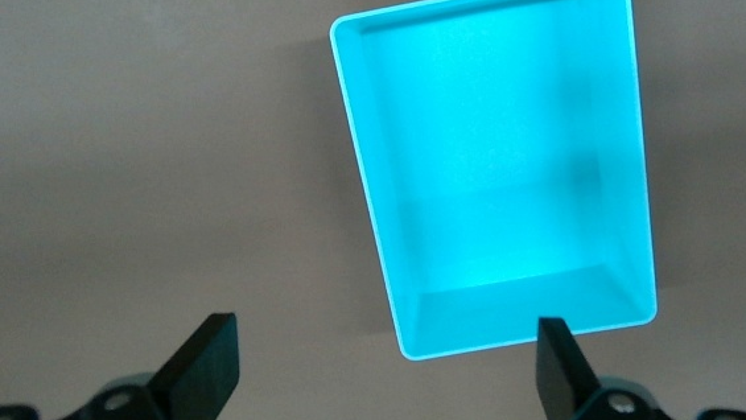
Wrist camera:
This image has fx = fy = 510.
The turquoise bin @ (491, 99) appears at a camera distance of 18.0 inches.
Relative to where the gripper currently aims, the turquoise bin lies 2.9 inches right and 2.5 inches up.
